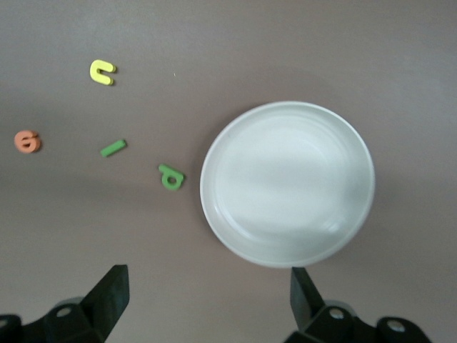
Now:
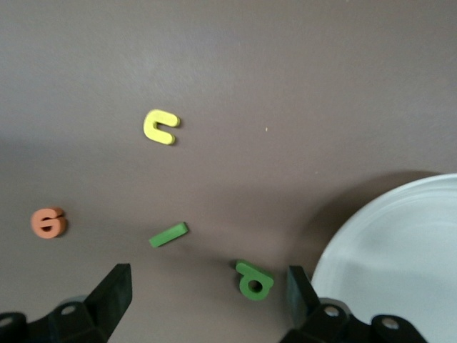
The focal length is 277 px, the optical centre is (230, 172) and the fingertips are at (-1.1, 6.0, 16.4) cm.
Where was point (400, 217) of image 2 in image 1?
[249, 130]
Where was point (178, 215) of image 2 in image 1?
[118, 134]
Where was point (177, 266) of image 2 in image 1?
[120, 169]
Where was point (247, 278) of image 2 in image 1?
[166, 175]
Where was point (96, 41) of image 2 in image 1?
[49, 6]
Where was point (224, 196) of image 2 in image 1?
[149, 121]
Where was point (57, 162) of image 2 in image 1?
[29, 98]
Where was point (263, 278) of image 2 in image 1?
[176, 175]
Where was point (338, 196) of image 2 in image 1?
[221, 120]
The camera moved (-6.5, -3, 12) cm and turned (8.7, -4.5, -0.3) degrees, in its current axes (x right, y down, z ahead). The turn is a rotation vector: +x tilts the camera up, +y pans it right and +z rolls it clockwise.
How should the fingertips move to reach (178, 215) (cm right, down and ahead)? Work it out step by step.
Match in image 1: (118, 134)
Lens distortion: small
Corrected for the turn = (118, 134) rotated by (-8.7, 4.5, 0.3) degrees = (144, 176)
Parallax in y = 176 - 215 = -39 px
Pixels from centre = 176 - 172 = 4 px
Depth = (focal length · move down - pixels from centre · move ahead) / parallax = (277 · (-3) - 4 · 12) / (-39) = (-831 - 48) / (-39) = -879 / (-39) = 22.5 cm
Right of the camera = (x - centre x) · depth / focal length = (178 - 230) · 22.5 / 277 = -4.2 cm
Down from the camera = (y - centre y) · depth / focal length = (215 - 172) · 22.5 / 277 = 3.5 cm
Offset = (right, down, depth) - fingertips = (-4.2, 3.5, 22.5) - (-1.1, 6.0, 16.4) = (-3.1, -2.5, 6.1) cm
Between the fingers? no
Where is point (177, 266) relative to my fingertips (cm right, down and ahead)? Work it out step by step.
Match in image 1: (120, 169)
Lens distortion: small
Corrected for the turn = (120, 169) rotated by (-8.7, 4.5, 0.3) degrees = (143, 210)
Parallax in y = 210 - 266 = -56 px
Pixels from centre = 210 - 172 = 38 px
Depth = (focal length · move down - pixels from centre · move ahead) / parallax = (277 · (-3) - 38 · 12) / (-56) = (-831 - 456) / (-56) = -1287 / (-56) = 23.0 cm
Right of the camera = (x - centre x) · depth / focal length = (177 - 230) · 23.0 / 277 = -4.4 cm
Down from the camera = (y - centre y) · depth / focal length = (266 - 172) · 23.0 / 277 = 7.8 cm
Offset = (right, down, depth) - fingertips = (-4.4, 7.8, 23.0) - (-1.1, 6.0, 16.4) = (-3.3, 1.8, 6.6) cm
Between the fingers? no
